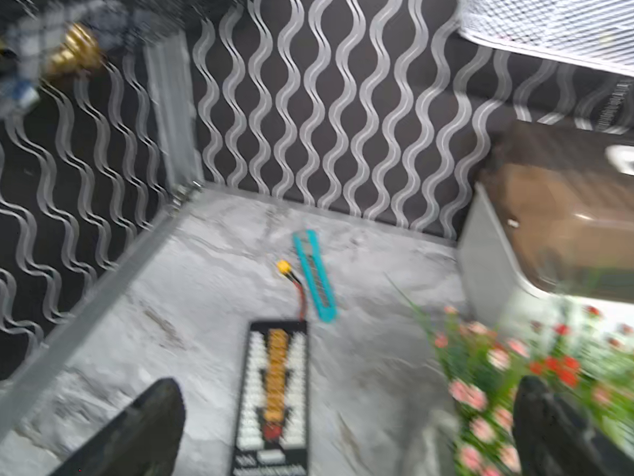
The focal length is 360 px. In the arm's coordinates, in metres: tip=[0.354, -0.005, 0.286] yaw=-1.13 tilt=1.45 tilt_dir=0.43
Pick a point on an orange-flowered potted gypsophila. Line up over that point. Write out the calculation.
Orange-flowered potted gypsophila: at (592, 367)
Spot straight below the gripper: below the image
Gap right in the image ≈ 0.197 m
Gap up in the image ≈ 0.106 m
Image right, in the arm's axes = (cos(yaw), sin(yaw)) = (cos(-1.13), sin(-1.13)) = (0.427, -0.904)
Image up, in the arm's axes = (-sin(yaw), cos(yaw)) = (0.904, 0.427)
Move = gap right × image right + gap up × image up = 0.197 × (0.427, -0.904) + 0.106 × (0.904, 0.427) = (0.180, -0.133) m
Target = tip + move = (0.354, -0.005) + (0.180, -0.133) = (0.534, -0.138) m
Length of the move = √(0.180² + (-0.133)²) = 0.224 m
Lined up to begin with (within 0.02 m)? 0.224 ≥ 0.02, so no
